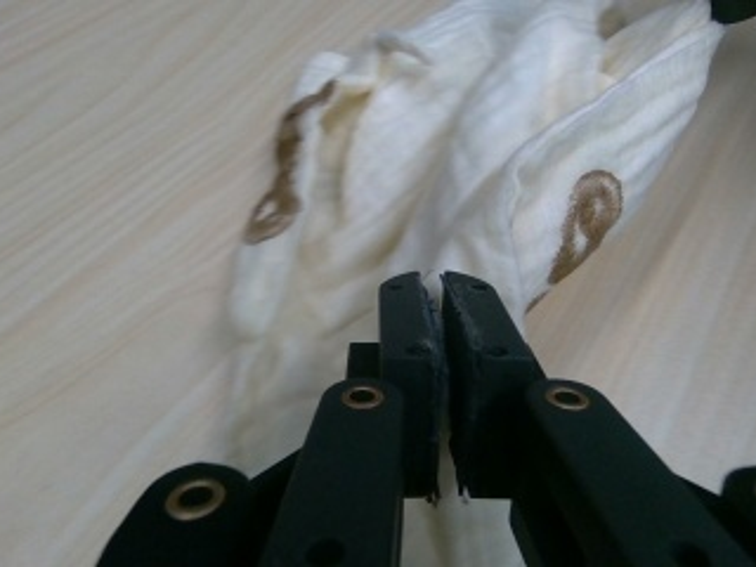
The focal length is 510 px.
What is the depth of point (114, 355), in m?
0.16
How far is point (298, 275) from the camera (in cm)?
16.2
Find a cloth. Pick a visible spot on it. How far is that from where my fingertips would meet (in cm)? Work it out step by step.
Where the fingertips would meet: at (431, 317), depth: about 11.4 cm
Cloth: at (476, 138), depth: about 14.6 cm
Forward = object depth - fingertip depth = 14.6 - 11.4 = 3.2 cm
Right of the fingertips: about 1.6 cm
Down from the fingertips: about -4.9 cm
Total distance = sqrt(forward^2 + right^2 + down^2) = sqrt(3.2^2 + 1.6^2 + (-4.9)^2) = 6.1 cm
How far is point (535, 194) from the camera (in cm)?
12.1
